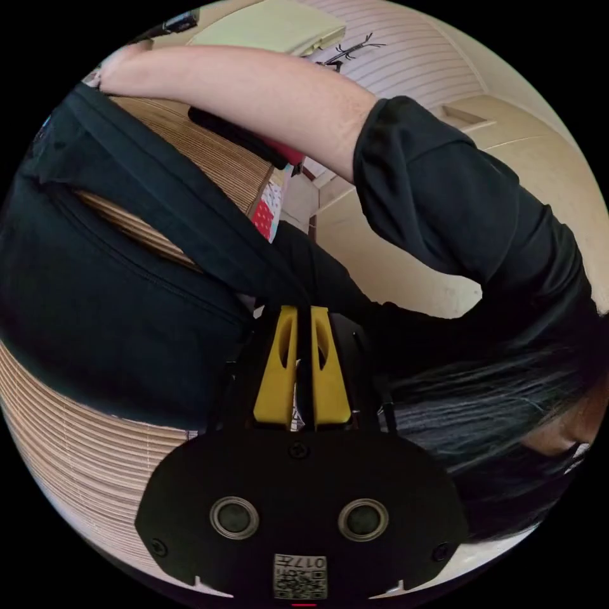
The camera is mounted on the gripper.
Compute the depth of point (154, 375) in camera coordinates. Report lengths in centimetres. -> Roughly 12.0 cm
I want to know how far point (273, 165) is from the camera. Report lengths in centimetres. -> Roughly 43.1 cm
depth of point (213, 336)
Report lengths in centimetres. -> Roughly 17.7 cm
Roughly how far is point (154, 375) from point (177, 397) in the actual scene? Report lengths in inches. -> Roughly 1.1 in
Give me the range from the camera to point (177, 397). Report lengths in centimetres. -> Roughly 12.9 cm
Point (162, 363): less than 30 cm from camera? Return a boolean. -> True
